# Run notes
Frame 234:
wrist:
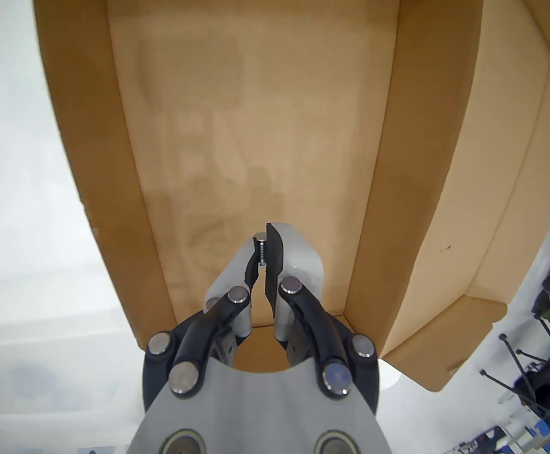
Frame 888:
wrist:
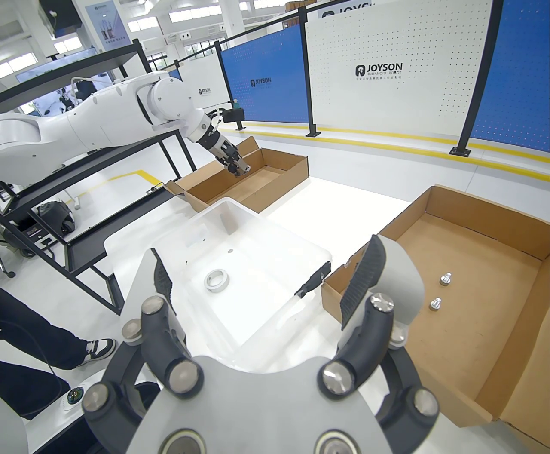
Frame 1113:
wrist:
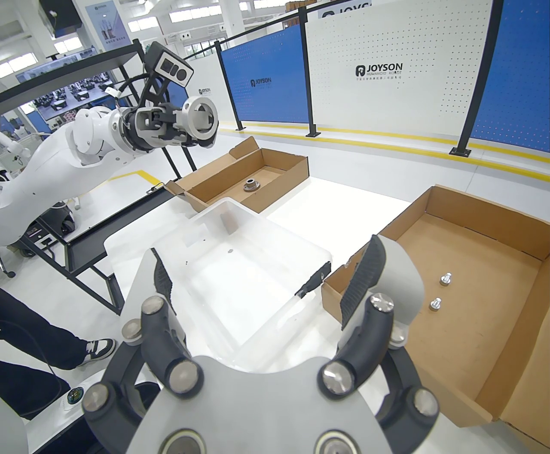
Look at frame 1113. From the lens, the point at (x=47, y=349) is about 75.4 centimeters away.
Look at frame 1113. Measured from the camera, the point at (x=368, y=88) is 178.0 centimeters away.
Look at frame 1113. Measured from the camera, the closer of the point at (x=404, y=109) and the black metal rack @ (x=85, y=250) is the black metal rack @ (x=85, y=250).
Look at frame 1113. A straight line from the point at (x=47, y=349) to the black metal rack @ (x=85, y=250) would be 42.2 centimeters long.
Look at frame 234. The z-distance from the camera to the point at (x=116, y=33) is 11.8 centimeters.
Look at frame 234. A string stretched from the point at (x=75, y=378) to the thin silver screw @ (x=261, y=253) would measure 33.7 centimeters.
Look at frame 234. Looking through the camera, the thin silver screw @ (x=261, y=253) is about 12.3 centimeters away.
